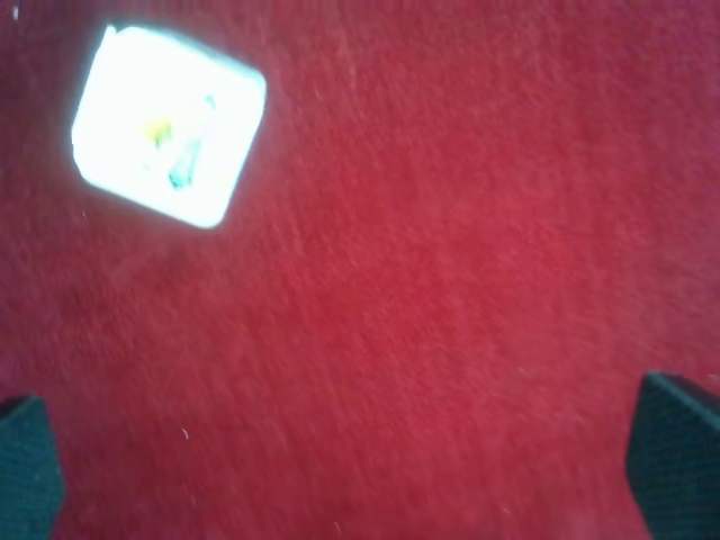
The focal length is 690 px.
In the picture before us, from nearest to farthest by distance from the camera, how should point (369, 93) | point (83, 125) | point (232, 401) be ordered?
point (83, 125)
point (369, 93)
point (232, 401)

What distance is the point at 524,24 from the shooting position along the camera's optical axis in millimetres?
268

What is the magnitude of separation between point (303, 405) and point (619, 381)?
0.15 meters

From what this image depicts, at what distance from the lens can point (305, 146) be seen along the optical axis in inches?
10.69

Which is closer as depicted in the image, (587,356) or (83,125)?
(83,125)

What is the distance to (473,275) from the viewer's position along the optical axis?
29.8 centimetres

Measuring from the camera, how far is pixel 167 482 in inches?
12.24

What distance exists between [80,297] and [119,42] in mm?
129

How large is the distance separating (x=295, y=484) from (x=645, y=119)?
0.723 ft

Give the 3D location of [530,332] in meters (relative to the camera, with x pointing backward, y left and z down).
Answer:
(-0.311, -0.073, 0.022)

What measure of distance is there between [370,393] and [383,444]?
0.091 ft

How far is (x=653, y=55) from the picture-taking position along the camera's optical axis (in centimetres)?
27.8

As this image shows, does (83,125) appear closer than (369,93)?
Yes

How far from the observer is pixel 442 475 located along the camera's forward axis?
1.081ft

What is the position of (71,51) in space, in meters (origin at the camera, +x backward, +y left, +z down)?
(-0.250, 0.106, -0.083)

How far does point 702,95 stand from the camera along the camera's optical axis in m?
0.29

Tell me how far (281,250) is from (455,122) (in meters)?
0.09

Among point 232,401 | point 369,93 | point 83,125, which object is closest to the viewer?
point 83,125

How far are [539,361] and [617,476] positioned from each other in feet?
0.26

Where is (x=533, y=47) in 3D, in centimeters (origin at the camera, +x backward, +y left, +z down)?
(-27.1, -6.5, -9.2)

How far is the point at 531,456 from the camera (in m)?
0.33

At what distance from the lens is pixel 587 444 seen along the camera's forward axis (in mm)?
334
